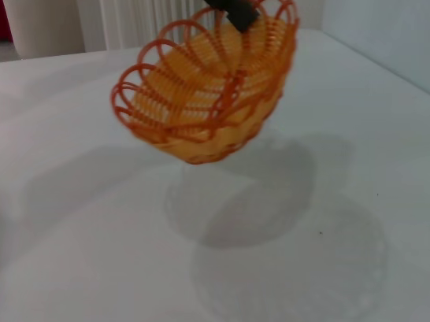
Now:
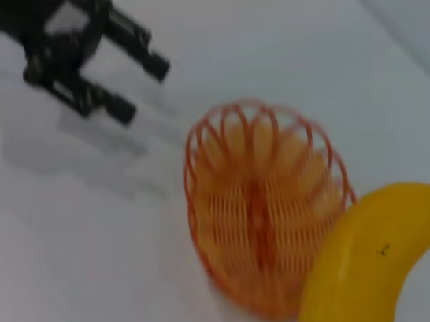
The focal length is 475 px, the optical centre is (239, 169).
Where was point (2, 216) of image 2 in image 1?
[51, 214]
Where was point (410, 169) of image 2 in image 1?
[420, 170]
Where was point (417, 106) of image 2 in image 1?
[426, 126]
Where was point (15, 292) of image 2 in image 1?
[53, 262]
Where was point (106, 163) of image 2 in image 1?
[139, 178]
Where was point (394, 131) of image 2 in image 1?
[403, 144]
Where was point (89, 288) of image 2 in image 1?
[115, 259]
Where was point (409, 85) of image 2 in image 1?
[417, 113]
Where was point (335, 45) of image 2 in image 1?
[346, 92]
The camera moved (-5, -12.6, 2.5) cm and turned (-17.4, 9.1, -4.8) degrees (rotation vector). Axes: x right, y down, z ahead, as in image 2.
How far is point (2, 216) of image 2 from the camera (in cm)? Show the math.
Match in image 1: (51, 214)
Lens distortion: small
Corrected for the turn = (51, 214) rotated by (17.4, -9.1, 4.8) degrees = (-46, 44)
Disparity in y = 44 - 216 = -172 px
Pixels from centre = 44 - 169 = -125 px
Depth = (focal length * move down - pixels from centre * move ahead) / disparity = (475 * (-12.6) - (-125) * 2.5) / (-172) = (-5985 - (-312.5)) / (-172) = -5672.5 / (-172) = 33.0 cm
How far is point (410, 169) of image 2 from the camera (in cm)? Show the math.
Match in image 1: (420, 170)
Lens distortion: small
Corrected for the turn = (420, 170) rotated by (17.4, -9.1, 4.8) degrees = (348, 37)
Disparity in y = 37 - 169 = -132 px
Pixels from centre = 37 - 169 = -132 px
Depth = (focal length * move down - pixels from centre * move ahead) / disparity = (475 * (-12.6) - (-132) * 2.5) / (-132) = (-5985 - (-330)) / (-132) = -5655 / (-132) = 42.8 cm
